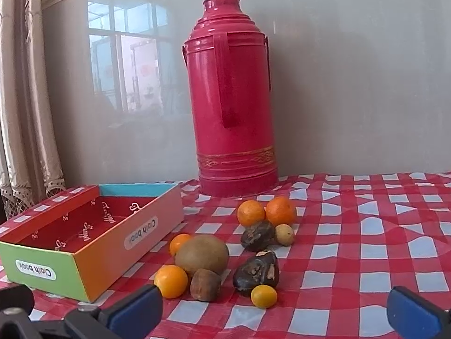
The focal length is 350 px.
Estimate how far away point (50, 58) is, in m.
0.695
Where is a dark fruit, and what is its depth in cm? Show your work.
Pixel: (260, 269)
Edge pixels: (233, 281), (278, 266)
Span in pixels = sqrt((278 - 233)^2 + (281 - 266)^2) = 47 px
Physical span ≈ 4.1 cm
Depth = focal length * physical span / span in pixels = 350 * 4.1 / 47 = 30.5 cm
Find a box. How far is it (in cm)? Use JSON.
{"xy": [102, 215], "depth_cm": 49.9}
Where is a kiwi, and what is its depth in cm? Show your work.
Pixel: (203, 251)
Edge pixels: (175, 256), (228, 253)
Span in pixels = sqrt((228 - 175)^2 + (256 - 253)^2) = 53 px
Physical span ≈ 5.0 cm
Depth = focal length * physical span / span in pixels = 350 * 5.0 / 53 = 33.0 cm
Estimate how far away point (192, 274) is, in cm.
30.2
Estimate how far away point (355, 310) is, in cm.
25.9
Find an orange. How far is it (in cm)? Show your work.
Pixel: (172, 280)
Edge pixels: (162, 266), (181, 295)
Span in pixels = sqrt((181 - 162)^2 + (295 - 266)^2) = 35 px
Physical span ≈ 3.0 cm
Depth = focal length * physical span / span in pixels = 350 * 3.0 / 35 = 30.0 cm
